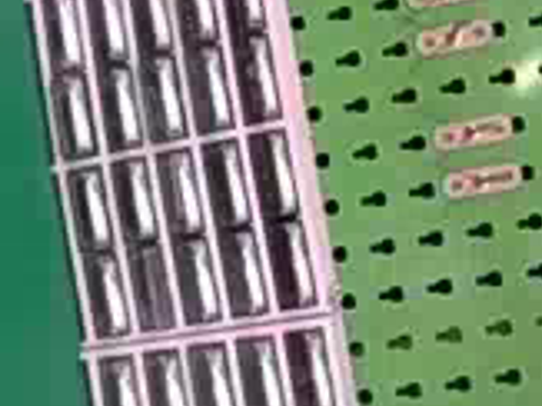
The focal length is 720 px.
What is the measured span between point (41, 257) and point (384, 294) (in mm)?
352

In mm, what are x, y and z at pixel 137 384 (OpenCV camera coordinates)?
(-116, 157, 629)

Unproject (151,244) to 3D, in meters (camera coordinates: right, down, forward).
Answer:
(-0.105, 0.036, 0.631)

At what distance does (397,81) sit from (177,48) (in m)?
0.249

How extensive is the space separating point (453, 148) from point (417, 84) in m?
0.075

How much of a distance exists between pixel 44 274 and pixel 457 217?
1.334 ft

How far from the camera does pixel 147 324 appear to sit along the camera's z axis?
0.636 metres

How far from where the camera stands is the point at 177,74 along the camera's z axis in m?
0.618

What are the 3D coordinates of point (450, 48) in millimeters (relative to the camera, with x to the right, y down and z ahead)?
(185, -160, 739)

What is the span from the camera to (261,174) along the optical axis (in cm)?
61.6

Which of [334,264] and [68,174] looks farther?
[334,264]

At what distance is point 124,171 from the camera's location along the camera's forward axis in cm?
63.4

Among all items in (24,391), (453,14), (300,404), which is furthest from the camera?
(453,14)

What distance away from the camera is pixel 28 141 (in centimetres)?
61.4

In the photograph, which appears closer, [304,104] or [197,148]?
[197,148]

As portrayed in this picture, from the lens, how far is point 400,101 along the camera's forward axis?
74.9cm

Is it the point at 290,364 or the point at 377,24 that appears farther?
the point at 377,24

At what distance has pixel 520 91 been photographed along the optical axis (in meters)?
0.729

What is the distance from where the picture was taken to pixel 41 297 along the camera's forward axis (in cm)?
59.9

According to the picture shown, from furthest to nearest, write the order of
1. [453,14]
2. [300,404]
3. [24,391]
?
[453,14] > [300,404] > [24,391]

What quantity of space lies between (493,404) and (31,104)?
1.753ft

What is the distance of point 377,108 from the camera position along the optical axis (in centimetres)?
75.2

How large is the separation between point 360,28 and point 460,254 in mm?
256
